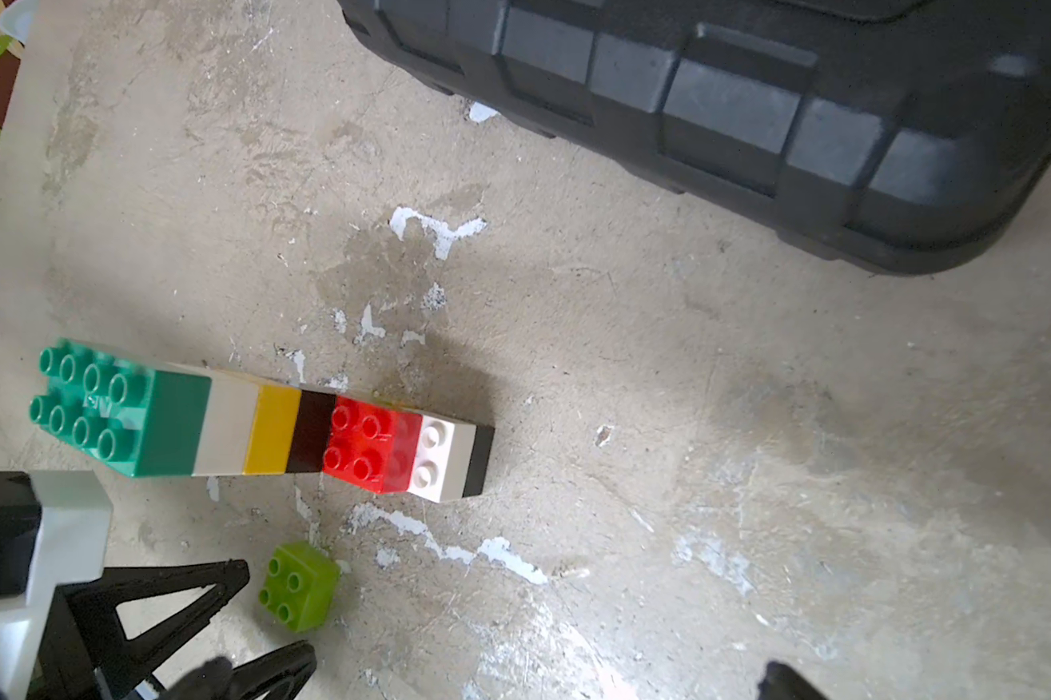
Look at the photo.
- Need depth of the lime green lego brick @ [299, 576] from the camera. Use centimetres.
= 27.6
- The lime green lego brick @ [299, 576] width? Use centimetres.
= 3.7
